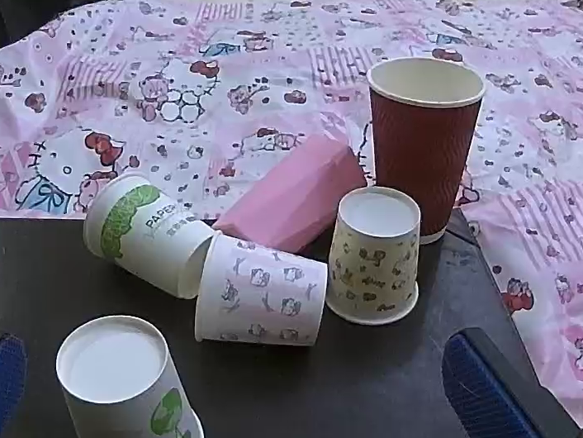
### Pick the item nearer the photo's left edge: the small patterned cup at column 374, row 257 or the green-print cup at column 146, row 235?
the green-print cup

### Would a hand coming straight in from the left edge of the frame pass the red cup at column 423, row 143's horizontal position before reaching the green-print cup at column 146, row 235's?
no

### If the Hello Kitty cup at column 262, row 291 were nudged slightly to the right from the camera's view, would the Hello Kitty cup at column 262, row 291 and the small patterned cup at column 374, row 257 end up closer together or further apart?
closer together

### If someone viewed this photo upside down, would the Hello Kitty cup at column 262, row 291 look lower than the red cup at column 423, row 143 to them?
no

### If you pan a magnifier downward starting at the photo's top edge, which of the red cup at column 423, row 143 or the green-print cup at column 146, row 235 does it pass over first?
the red cup

